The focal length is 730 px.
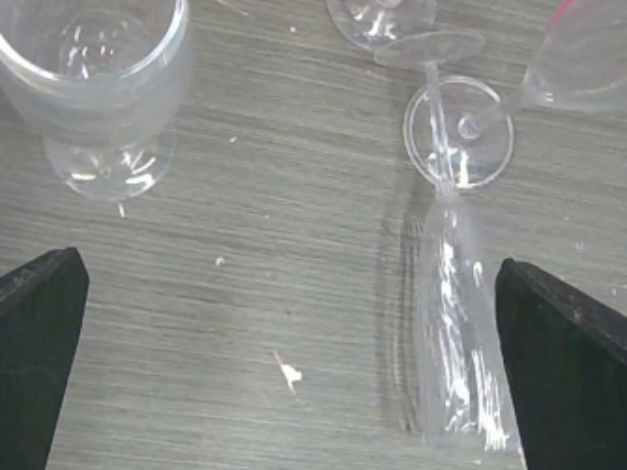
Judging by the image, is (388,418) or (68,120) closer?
(68,120)

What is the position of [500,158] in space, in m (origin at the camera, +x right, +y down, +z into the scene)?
(0.108, -0.045, 0.426)

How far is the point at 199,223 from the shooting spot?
0.384 metres

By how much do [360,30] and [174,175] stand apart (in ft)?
0.442

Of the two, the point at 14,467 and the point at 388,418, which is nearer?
the point at 14,467

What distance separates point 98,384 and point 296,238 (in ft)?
0.409

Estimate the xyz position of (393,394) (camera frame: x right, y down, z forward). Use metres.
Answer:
(0.043, 0.084, 0.397)

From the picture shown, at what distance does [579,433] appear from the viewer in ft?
0.359

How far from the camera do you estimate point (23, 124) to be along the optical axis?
369mm

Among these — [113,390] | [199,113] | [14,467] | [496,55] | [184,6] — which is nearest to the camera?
[14,467]

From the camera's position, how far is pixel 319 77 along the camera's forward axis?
40.7 centimetres

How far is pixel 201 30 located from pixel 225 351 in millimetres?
172

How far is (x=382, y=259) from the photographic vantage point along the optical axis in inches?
15.89

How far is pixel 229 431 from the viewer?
0.377m

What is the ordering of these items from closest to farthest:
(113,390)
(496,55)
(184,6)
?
1. (184,6)
2. (113,390)
3. (496,55)

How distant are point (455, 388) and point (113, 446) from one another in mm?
181

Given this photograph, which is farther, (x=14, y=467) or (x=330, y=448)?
(x=330, y=448)

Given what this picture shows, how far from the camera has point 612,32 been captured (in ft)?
0.798

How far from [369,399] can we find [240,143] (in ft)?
0.501

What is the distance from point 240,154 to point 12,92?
175 millimetres

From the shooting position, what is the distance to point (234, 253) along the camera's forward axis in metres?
0.386

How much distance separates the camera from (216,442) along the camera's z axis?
0.374 m

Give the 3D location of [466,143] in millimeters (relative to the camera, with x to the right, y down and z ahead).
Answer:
(88, -53, 422)
